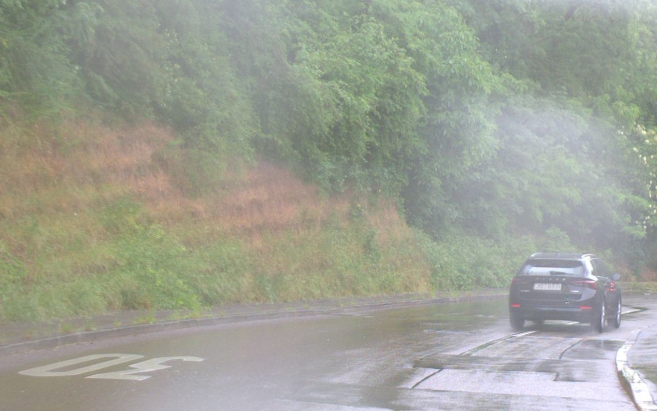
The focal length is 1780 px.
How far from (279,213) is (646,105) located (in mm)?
28470

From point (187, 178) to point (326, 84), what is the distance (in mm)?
6390

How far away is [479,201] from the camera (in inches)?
2297

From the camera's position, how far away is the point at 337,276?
139 ft

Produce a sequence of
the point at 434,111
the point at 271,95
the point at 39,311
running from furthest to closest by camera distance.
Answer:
the point at 434,111, the point at 271,95, the point at 39,311

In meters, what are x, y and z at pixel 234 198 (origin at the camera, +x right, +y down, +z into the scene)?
(-2.05, -0.15, 38.94)

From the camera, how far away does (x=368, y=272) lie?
44968mm

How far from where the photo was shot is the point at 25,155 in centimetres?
2896

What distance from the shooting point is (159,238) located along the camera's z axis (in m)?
33.2

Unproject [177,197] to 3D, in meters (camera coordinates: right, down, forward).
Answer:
(-3.05, -0.15, 36.04)

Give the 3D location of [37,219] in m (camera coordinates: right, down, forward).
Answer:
(-4.63, 0.22, 28.30)

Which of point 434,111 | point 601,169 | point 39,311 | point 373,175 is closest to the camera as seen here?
point 39,311

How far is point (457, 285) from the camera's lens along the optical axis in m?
51.8

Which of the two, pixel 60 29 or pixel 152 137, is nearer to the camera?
pixel 60 29

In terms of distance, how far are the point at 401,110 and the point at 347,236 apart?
6.61m

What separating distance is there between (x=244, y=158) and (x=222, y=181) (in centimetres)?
166

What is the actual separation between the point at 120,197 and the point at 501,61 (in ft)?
109

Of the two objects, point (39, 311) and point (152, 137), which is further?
point (152, 137)

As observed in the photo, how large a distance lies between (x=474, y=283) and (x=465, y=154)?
3839 millimetres

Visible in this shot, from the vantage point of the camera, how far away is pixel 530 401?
16049 millimetres

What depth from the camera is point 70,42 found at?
33.7 m

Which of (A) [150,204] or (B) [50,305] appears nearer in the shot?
(B) [50,305]

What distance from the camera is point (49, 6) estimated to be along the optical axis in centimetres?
3445
